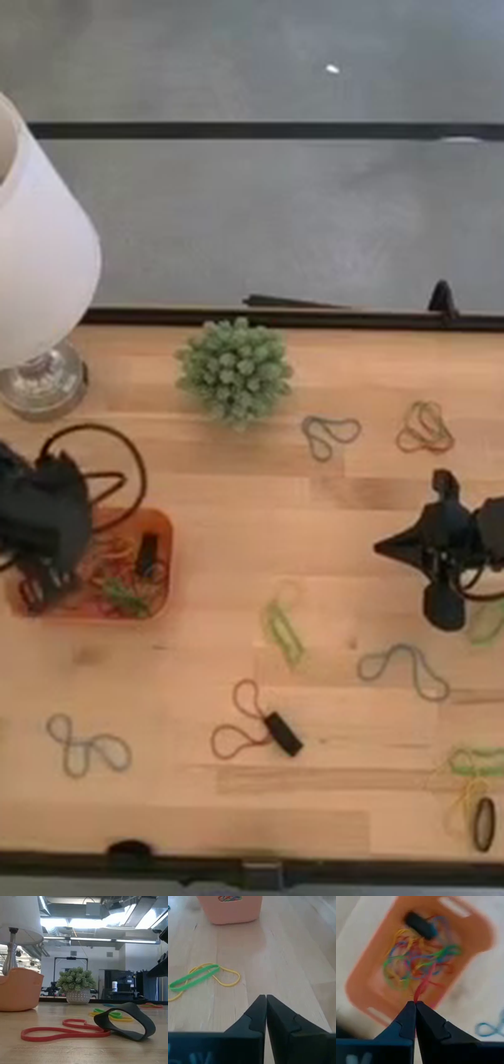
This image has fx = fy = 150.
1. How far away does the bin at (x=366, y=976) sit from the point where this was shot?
About 11.0 in from the camera.
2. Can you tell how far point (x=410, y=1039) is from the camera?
Looks like 2.2 in.
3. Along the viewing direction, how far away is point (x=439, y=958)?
About 11.5 in.
